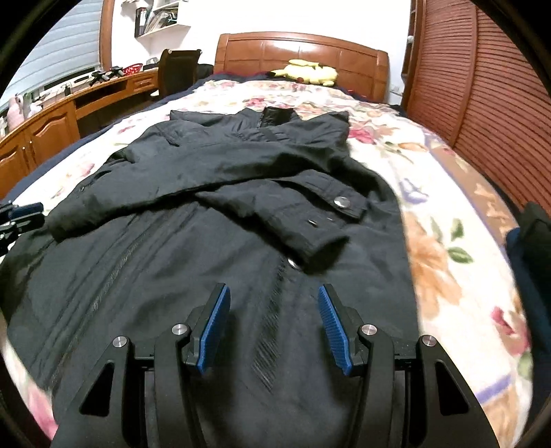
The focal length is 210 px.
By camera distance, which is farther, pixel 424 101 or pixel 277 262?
pixel 424 101

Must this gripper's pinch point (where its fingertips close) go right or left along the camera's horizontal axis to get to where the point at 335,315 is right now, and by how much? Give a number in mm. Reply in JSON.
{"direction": "right", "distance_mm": 24}

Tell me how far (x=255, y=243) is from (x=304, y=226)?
4.6 centimetres

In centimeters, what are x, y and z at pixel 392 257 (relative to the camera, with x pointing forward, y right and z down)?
(17.2, 10.5, 2.3)

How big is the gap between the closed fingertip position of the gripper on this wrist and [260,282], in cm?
3.2

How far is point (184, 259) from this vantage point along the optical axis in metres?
0.165

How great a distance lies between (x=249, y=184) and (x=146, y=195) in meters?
0.120

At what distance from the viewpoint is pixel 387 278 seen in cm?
15.8

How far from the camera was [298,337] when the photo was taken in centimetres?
12.8

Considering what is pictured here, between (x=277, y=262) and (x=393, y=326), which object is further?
(x=277, y=262)

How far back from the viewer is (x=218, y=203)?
0.689 feet

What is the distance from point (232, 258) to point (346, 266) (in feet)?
0.315

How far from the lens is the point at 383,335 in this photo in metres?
0.067

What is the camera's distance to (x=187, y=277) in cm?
15.3

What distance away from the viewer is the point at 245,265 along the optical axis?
0.551 feet

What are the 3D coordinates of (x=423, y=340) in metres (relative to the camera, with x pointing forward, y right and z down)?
(0.060, 0.058, 0.043)

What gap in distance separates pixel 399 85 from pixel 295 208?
1918 millimetres

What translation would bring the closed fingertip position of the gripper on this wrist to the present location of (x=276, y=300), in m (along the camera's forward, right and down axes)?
(0.018, -0.001, 0.012)

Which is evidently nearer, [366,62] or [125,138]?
[125,138]

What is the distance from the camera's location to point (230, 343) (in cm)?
12.0

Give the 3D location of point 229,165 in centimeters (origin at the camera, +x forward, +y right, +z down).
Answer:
(22.7, -5.3, -7.5)

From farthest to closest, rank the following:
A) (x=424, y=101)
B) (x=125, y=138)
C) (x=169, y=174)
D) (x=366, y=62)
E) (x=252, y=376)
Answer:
(x=366, y=62) → (x=424, y=101) → (x=125, y=138) → (x=169, y=174) → (x=252, y=376)

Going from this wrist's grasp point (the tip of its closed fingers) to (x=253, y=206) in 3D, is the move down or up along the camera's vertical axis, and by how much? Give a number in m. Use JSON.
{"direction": "up", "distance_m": 0.061}

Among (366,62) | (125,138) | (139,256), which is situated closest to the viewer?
(139,256)

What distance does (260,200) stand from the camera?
7.78 inches

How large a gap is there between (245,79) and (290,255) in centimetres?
163.0
